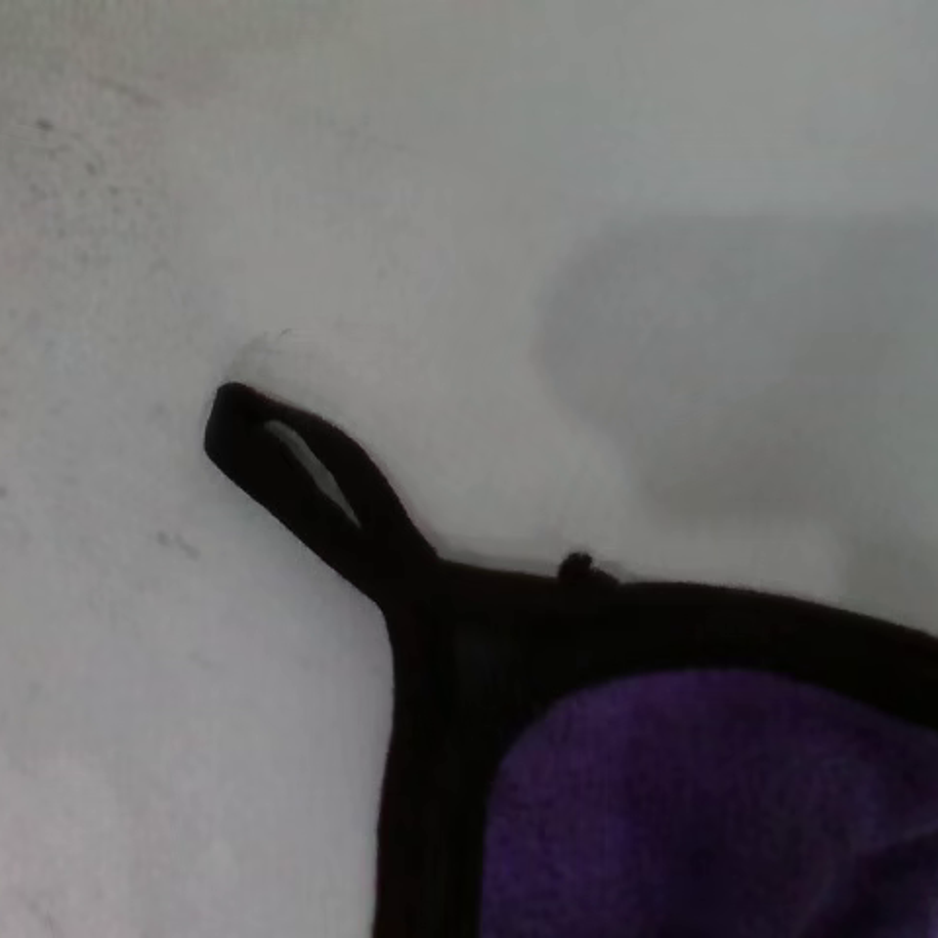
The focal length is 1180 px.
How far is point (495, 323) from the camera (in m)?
0.220
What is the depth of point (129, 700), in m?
0.201
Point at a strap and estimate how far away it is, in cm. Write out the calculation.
Pixel: (327, 493)
Endpoints: (217, 394), (421, 572)
Span in the image = √((421 - 217)² + (572 - 394)²) = 271 px
True span ≈ 4.7 cm
Depth = focal length × true span / span in the image = 1180 × 4.7 / 271 = 20.5 cm
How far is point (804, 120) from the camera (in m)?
0.238
